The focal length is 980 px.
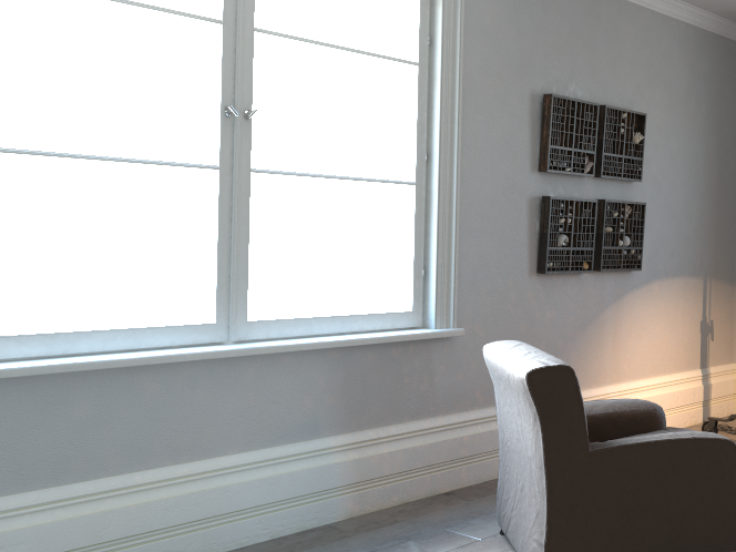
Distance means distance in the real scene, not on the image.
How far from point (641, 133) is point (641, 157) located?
151mm

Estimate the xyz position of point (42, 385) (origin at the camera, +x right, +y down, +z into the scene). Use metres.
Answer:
(-1.07, 0.36, 3.28)

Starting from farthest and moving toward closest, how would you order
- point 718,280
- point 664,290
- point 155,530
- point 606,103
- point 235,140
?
point 718,280 → point 664,290 → point 606,103 → point 235,140 → point 155,530

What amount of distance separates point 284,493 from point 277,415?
12.3 inches

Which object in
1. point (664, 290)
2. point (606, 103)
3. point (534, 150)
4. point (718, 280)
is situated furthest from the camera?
point (718, 280)

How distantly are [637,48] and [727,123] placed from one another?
1.31m

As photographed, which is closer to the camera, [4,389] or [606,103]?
[4,389]

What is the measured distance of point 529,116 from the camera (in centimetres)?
512

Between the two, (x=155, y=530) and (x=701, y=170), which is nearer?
(x=155, y=530)

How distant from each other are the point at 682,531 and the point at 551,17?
9.64 feet

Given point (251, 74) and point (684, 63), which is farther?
point (684, 63)

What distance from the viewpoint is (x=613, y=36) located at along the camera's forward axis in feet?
18.7

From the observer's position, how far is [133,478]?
352cm

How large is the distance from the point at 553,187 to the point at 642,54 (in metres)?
1.26

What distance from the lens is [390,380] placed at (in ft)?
14.6

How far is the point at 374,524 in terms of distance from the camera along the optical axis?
4.17 m

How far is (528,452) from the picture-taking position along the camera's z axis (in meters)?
3.51

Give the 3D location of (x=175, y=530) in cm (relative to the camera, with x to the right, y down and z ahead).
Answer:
(-70, 92, 364)

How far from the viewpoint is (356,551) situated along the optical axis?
382 cm

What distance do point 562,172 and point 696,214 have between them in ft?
5.61

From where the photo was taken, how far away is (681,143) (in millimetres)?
6325

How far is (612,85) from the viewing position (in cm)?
570

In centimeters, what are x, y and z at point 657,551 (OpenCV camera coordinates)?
(99, 94, 336)
